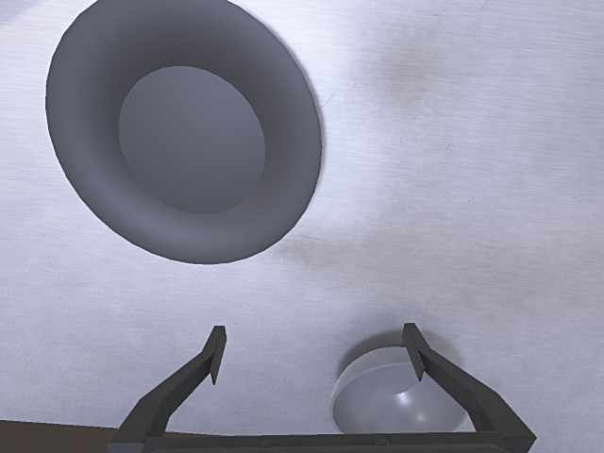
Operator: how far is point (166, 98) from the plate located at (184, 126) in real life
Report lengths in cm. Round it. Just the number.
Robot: 2
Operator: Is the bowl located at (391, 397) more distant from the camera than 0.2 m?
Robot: yes
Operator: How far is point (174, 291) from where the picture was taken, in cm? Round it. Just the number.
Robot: 26
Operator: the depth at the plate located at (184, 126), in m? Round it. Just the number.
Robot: 0.20
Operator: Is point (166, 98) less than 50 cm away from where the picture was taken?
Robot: yes
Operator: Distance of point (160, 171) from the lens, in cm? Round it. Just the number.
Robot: 21
